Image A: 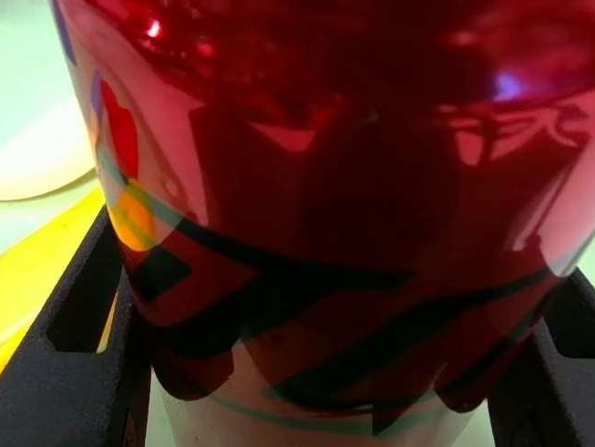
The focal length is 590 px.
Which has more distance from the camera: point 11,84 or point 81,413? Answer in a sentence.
Comparing point 81,413 with point 11,84, the object at greater depth is point 11,84.

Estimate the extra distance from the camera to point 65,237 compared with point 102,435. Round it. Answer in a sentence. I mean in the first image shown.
The depth of point 65,237 exceeds that of point 102,435 by 4 in.

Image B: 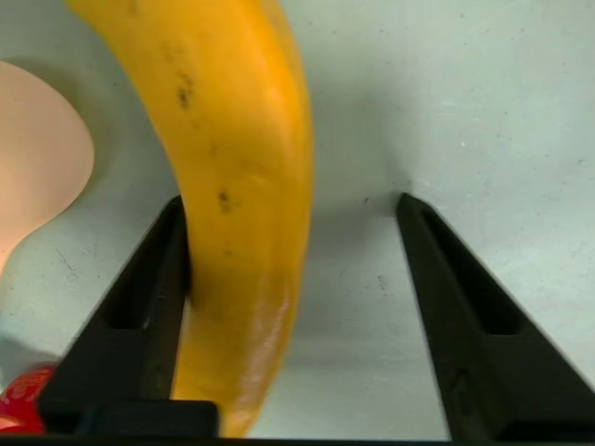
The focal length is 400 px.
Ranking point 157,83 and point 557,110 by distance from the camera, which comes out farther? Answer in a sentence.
Of point 157,83 and point 557,110, the one sitting further away is point 557,110.

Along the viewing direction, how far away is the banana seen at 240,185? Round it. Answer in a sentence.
In this image, the depth of the banana seen at 240,185 is roughly 3 in.

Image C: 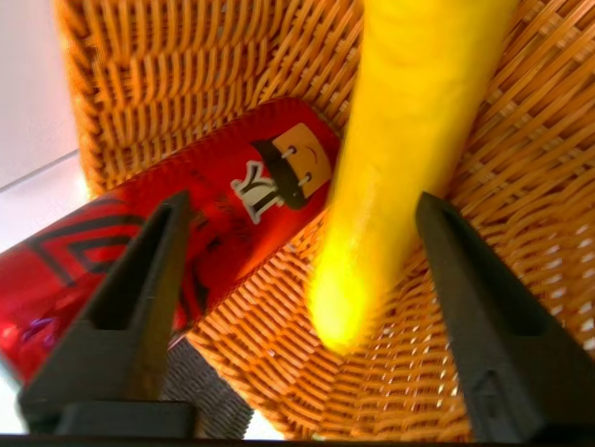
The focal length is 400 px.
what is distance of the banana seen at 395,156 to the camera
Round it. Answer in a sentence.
The estimated depth of the banana seen at 395,156 from the camera is 5 in.

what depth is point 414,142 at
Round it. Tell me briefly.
The range from the camera to point 414,142 is 5 in.

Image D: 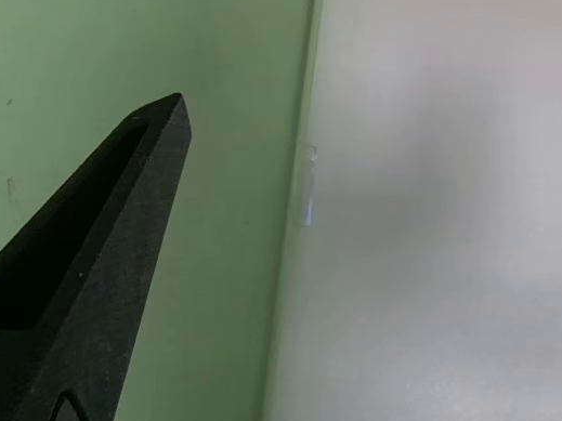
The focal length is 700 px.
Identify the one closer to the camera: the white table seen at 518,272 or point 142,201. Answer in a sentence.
Of the white table seen at 518,272 and point 142,201, the shallower in depth is point 142,201.

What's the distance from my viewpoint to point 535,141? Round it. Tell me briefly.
The camera's distance to point 535,141 comes out to 10 in.

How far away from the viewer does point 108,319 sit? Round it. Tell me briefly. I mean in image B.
Point 108,319 lies at roughly 3 in from the camera.

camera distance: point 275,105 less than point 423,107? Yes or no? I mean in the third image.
no

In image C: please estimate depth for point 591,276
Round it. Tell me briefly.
The photo places point 591,276 at a depth of 4 in.

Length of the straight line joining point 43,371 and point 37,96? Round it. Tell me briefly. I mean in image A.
As the crow flies, point 43,371 to point 37,96 is 8 in.

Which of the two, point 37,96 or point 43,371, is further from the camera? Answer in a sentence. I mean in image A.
Given point 37,96 and point 43,371, the farther one from the lens is point 37,96.

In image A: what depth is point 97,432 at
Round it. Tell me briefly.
The camera is separated from point 97,432 by 3 in.

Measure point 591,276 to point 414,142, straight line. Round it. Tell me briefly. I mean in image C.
distance from point 591,276 to point 414,142 is roughly 2 in

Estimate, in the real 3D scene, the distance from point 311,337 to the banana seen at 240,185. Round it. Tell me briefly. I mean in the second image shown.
Straight-line distance, point 311,337 to the banana seen at 240,185: 4 in.

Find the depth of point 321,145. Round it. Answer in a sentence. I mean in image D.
Seen from the camera, point 321,145 lies at a depth of 11 in.

